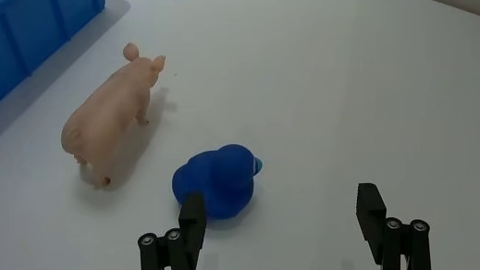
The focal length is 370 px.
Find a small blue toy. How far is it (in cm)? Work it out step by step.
Pixel: (216, 179)
Edges: (187, 162), (251, 196)
Apparent size = √((251 − 187)² + (196 − 162)²) = 72 px
True size ≈ 4.3 cm
Depth = focal length × true size / apparent size = 370 × 4.3 / 72 = 22.1 cm
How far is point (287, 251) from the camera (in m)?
0.226
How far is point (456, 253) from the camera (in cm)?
24.8
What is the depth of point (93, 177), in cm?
23.1
